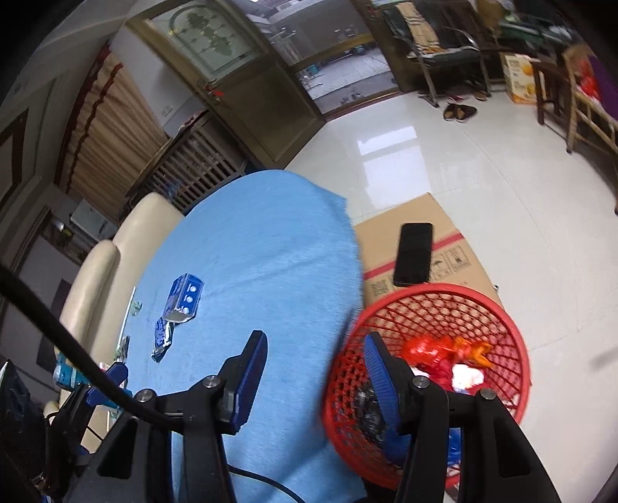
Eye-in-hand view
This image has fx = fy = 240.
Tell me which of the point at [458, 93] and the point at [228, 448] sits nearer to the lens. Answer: point at [228, 448]
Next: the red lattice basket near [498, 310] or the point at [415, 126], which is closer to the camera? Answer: red lattice basket near [498, 310]
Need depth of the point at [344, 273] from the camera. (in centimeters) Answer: 28.6
